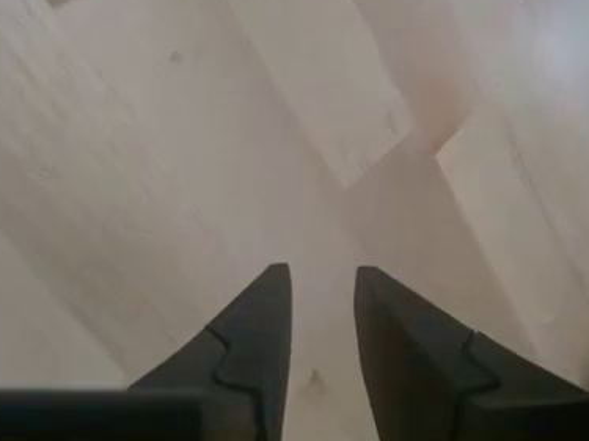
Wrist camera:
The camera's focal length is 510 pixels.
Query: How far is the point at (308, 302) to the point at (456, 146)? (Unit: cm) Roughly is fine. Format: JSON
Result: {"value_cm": 10}
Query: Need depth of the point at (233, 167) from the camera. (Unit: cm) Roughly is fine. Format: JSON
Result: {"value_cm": 17}
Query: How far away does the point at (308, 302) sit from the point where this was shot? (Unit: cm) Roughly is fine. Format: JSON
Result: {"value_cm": 18}
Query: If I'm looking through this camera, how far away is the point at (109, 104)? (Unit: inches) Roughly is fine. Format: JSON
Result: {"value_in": 6}
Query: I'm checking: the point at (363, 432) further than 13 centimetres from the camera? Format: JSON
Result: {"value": true}
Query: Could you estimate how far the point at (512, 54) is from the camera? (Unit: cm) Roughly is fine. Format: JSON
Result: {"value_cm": 24}
